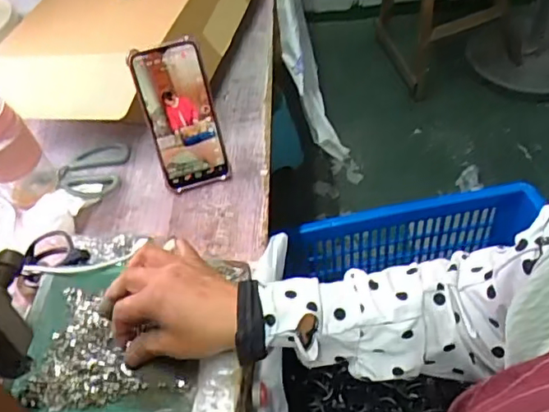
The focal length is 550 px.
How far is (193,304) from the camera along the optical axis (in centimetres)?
42.3

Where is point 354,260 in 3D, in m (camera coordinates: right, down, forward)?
(0.166, 0.112, 1.147)

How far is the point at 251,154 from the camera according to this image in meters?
0.70

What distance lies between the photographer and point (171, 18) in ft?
4.36

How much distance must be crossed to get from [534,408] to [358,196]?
1.43m

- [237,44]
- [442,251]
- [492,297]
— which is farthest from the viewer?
[442,251]

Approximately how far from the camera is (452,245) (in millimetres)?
1160

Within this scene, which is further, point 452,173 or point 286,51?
point 452,173

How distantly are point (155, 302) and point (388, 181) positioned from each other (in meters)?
1.38

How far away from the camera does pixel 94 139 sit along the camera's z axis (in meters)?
0.75

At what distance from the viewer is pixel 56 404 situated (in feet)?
1.42

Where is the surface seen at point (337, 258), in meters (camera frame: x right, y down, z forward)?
(0.129, 0.107, 1.137)

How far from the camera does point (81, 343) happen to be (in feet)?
1.55

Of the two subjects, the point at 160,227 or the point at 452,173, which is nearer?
the point at 160,227

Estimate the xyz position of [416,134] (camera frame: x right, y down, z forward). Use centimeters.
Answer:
(46.9, -23.7, 182.3)

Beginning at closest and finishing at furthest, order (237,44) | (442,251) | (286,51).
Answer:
(237,44)
(286,51)
(442,251)

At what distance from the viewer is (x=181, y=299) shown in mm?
423

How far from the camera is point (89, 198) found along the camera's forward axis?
0.67 metres

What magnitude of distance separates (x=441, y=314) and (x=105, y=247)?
34.6cm

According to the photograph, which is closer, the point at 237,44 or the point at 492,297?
the point at 492,297

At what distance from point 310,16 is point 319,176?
0.85 metres

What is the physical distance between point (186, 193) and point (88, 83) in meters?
0.20

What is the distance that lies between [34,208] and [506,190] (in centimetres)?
83.6
